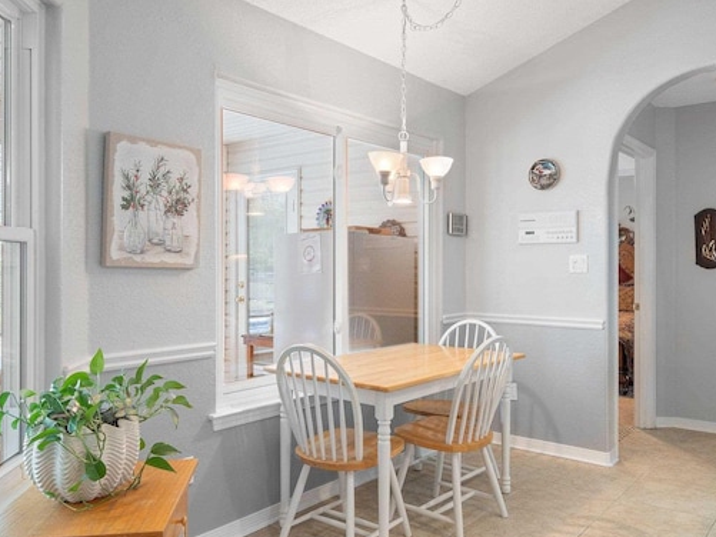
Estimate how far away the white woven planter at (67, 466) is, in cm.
144.4
